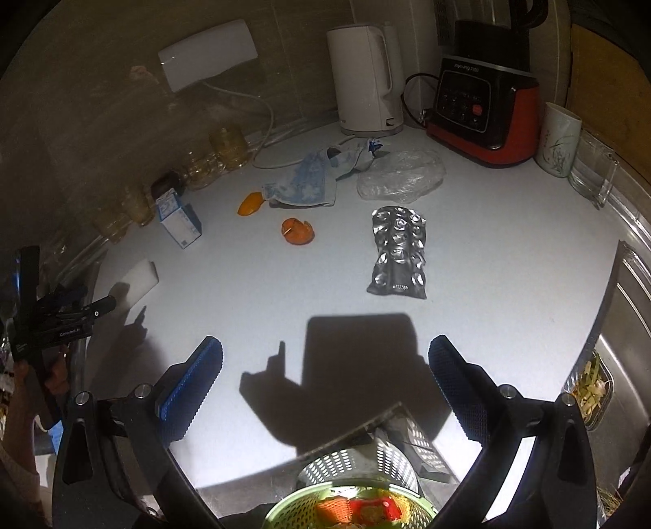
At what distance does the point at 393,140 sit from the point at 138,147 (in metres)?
0.555

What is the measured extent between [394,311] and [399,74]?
39.4cm

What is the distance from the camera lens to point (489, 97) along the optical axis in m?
0.264

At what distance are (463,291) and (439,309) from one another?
3.5cm

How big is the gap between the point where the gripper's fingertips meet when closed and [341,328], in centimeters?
10.3

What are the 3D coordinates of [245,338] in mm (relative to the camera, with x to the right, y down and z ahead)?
(-80, 72, 239)

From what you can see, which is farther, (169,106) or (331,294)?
(169,106)

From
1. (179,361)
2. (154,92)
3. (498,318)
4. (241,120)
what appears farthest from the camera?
(241,120)

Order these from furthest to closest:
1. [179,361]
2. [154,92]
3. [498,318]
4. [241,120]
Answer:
[241,120], [154,92], [179,361], [498,318]

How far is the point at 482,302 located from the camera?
211 millimetres

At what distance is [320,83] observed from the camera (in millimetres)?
499

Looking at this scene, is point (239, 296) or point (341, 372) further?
point (239, 296)

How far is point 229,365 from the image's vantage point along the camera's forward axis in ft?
0.733

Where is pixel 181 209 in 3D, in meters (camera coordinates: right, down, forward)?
(-0.212, -0.087, 0.322)

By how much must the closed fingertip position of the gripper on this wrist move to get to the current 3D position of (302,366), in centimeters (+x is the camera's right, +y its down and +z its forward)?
(-2.0, 5.2, 8.3)

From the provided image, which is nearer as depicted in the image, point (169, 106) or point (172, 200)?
point (172, 200)

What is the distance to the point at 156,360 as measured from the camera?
23.8 centimetres

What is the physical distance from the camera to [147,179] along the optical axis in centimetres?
45.3

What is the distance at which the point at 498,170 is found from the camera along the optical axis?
1.113ft

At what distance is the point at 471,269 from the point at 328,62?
577mm

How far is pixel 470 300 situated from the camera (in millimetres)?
216

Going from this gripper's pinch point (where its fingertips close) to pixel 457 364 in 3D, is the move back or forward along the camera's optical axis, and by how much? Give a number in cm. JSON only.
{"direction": "back", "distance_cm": 4.9}

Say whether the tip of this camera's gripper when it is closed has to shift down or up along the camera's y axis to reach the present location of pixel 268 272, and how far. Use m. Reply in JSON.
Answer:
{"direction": "up", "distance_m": 0.031}

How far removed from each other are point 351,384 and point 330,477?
8.5 centimetres

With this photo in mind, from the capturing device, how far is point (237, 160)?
486 millimetres

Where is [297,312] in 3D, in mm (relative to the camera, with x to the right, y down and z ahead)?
(-26, 45, 249)

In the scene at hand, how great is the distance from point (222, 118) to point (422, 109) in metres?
0.451
